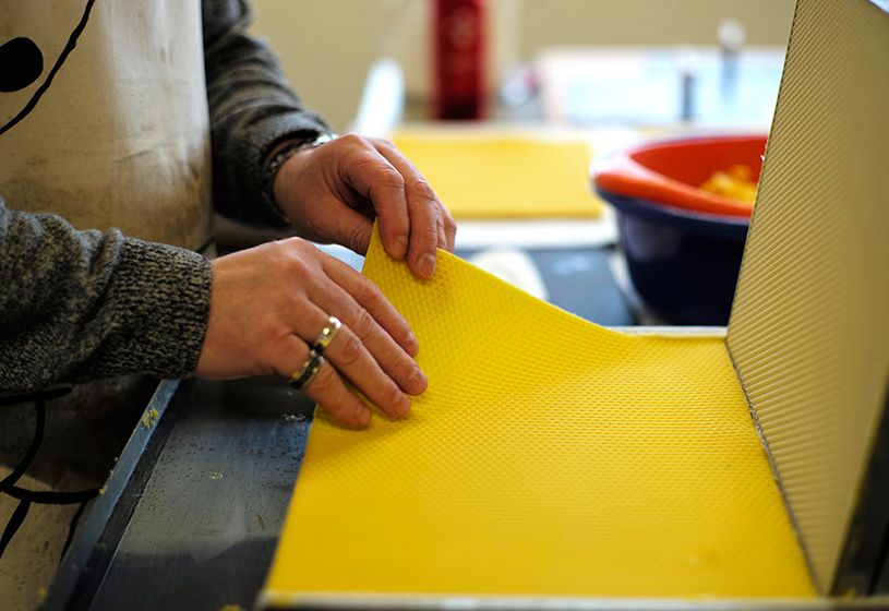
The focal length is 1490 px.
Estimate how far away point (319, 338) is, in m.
1.20
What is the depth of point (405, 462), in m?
1.16
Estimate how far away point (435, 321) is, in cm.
129.0
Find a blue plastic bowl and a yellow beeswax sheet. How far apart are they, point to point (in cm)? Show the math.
Blue plastic bowl: pixel (681, 259), depth ≈ 160.1 cm
Yellow beeswax sheet: pixel (539, 464), depth ≈ 114.4 cm
Gap in the image plane ≈ 24.9 cm
Depth gap = 160.1 − 114.4 = 45.7 cm
Straight-line distance = √(gap in the image plane² + depth gap²) = √(24.9² + 45.7²) = 52.0 cm
